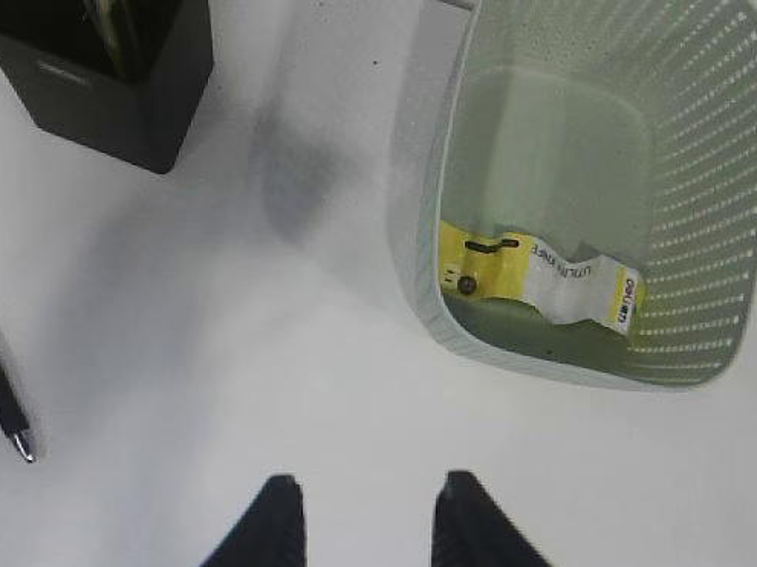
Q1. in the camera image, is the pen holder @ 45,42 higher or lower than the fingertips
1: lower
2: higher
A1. 2

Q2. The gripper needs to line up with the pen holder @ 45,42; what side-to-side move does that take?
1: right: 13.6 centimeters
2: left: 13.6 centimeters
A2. 2

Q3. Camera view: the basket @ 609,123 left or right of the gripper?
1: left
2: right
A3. 2

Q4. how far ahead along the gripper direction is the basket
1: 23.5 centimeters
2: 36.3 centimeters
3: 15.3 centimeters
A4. 2

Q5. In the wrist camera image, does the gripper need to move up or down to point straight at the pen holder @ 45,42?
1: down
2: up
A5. 2

